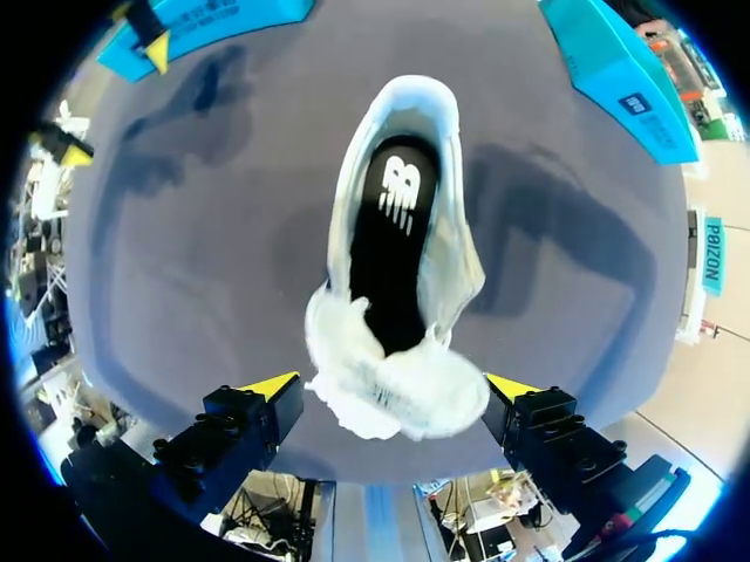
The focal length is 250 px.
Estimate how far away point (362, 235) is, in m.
0.191
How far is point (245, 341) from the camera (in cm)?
22.5
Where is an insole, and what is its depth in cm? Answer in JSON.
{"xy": [391, 227], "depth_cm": 18.7}
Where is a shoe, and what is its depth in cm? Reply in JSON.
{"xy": [404, 268], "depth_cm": 19.3}
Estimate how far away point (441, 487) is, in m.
0.807
